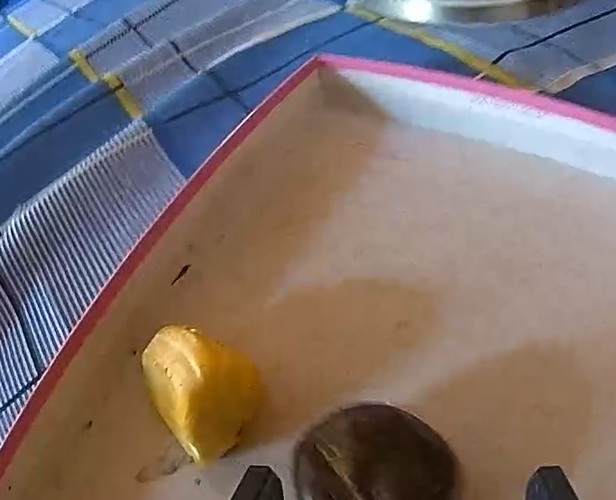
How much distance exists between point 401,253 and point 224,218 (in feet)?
0.255

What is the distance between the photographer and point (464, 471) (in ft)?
0.500

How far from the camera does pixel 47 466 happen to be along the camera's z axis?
179 millimetres

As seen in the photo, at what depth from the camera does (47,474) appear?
7.05 inches

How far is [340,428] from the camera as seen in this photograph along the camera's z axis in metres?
0.146

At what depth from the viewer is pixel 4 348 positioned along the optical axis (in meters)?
0.234

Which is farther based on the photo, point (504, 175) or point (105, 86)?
point (105, 86)

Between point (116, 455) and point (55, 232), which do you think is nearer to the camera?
point (116, 455)

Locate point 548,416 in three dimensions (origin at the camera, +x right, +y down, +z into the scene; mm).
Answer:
(75, 51, 156)

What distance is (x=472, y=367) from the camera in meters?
0.173

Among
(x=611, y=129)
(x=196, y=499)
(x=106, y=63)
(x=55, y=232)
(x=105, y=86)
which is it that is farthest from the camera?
(x=106, y=63)

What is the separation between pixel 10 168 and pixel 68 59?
0.133 metres

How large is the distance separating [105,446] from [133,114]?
214mm

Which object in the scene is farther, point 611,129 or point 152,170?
point 152,170

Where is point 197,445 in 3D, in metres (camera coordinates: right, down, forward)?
(-0.035, 0.057, 0.158)

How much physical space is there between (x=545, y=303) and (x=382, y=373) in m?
0.063

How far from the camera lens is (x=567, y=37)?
0.294m

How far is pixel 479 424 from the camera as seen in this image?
0.160m

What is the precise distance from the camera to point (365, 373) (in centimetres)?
18.1

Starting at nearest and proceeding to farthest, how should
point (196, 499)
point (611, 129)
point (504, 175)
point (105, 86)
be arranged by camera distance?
point (196, 499) → point (611, 129) → point (504, 175) → point (105, 86)

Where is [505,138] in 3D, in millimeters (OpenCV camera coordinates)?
(85, -51, 230)

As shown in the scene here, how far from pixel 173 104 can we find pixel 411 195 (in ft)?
0.528
